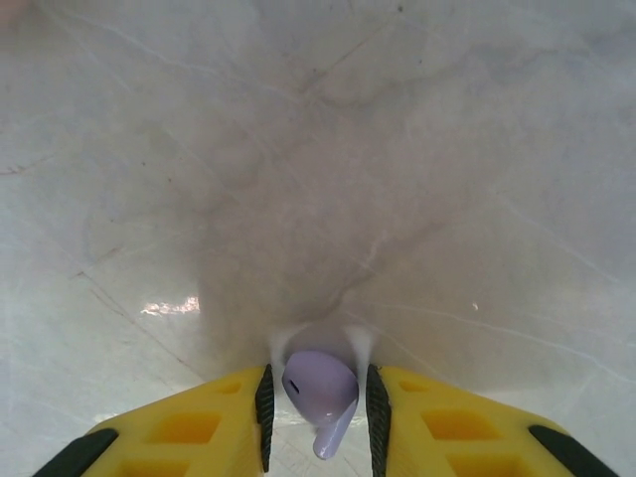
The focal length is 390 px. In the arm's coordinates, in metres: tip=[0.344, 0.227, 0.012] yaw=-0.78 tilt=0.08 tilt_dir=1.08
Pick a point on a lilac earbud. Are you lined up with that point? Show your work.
Lilac earbud: at (320, 393)
Spot straight below the gripper: (319, 387)
Gap right in the image ≈ 0.001 m
Gap up in the image ≈ 0.004 m
Image right, in the arm's axes = (cos(yaw), sin(yaw)) = (cos(-0.78), sin(-0.78)) = (0.711, -0.703)
Image up, in the arm's axes = (-sin(yaw), cos(yaw)) = (0.703, 0.711)
Move = gap right · image right + gap up · image up = 0.001 · (0.711, -0.703) + 0.004 · (0.703, 0.711) = (0.004, 0.002) m
New position = tip + move = (0.344, 0.227) + (0.004, 0.002) = (0.348, 0.229) m
Length of the move = √(0.004² + 0.002²) = 0.004 m
Lined up (within 0.02 m)? 0.004 < 0.02, so yes
